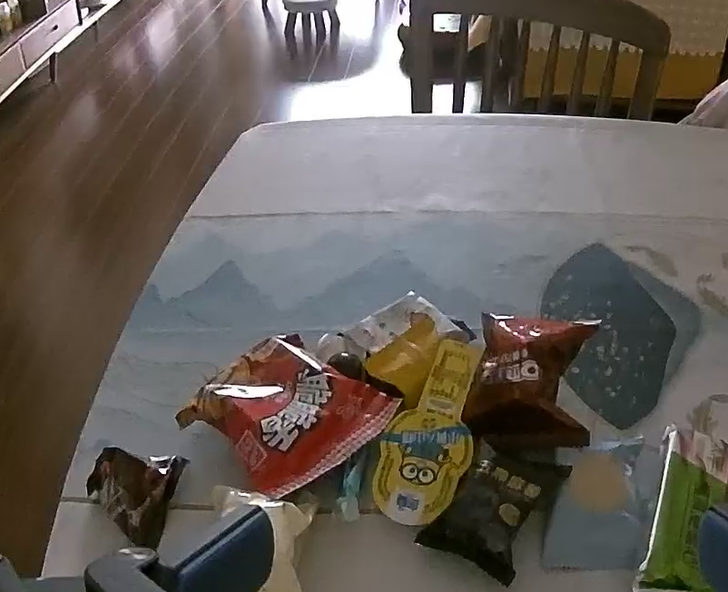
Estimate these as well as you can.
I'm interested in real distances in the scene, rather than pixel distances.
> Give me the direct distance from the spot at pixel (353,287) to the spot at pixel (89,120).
Close to 246cm.
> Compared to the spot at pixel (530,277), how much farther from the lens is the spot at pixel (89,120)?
Close to 207cm.
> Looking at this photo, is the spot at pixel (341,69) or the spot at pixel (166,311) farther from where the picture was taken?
The spot at pixel (341,69) is the farther one.
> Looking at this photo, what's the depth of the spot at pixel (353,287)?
That's 52cm.
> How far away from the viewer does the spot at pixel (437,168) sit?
About 64cm from the camera.
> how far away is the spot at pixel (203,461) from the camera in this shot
It's 41cm away.
